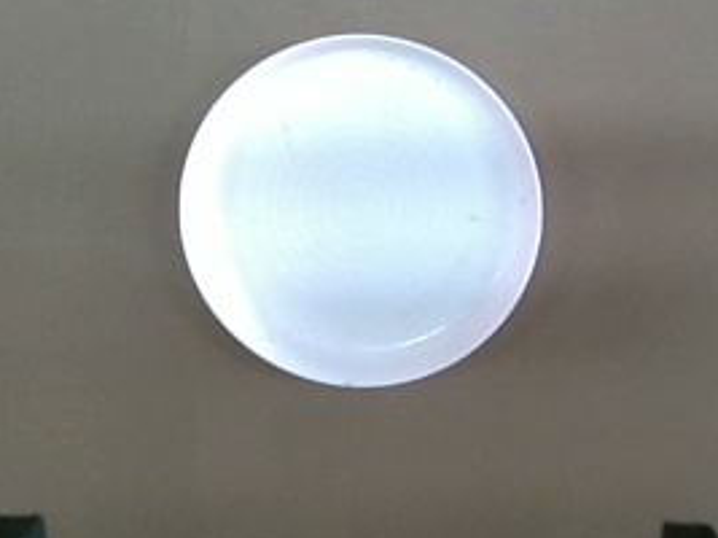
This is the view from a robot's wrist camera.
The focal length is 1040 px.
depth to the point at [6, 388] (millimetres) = 591
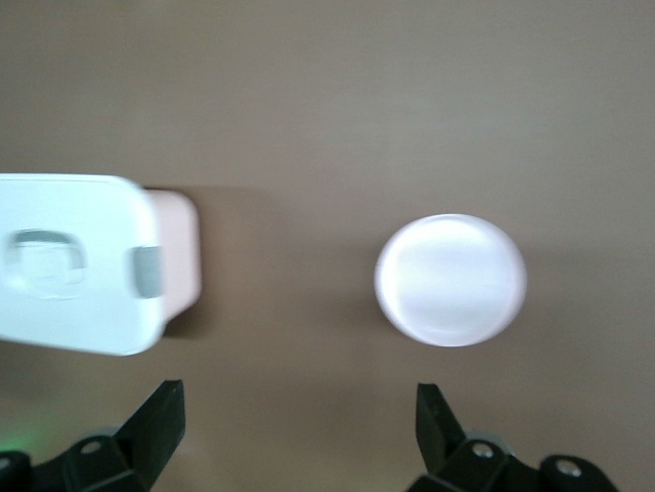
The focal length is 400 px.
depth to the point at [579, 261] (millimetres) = 506
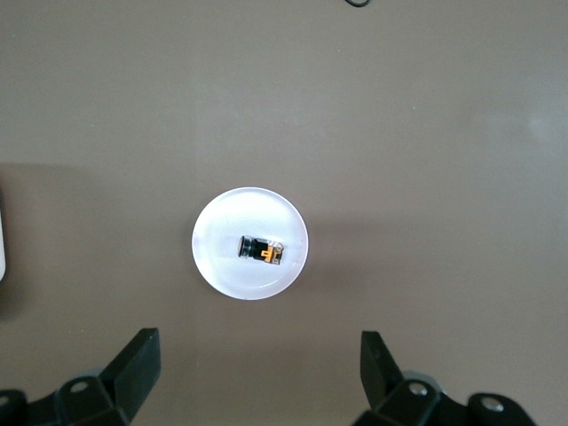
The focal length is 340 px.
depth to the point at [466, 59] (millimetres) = 541
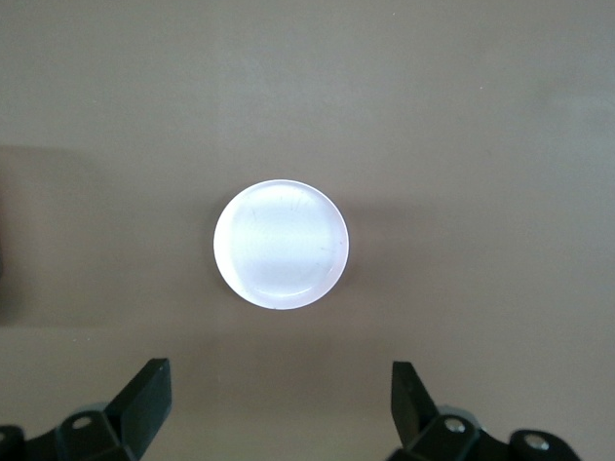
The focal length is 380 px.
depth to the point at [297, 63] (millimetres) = 486
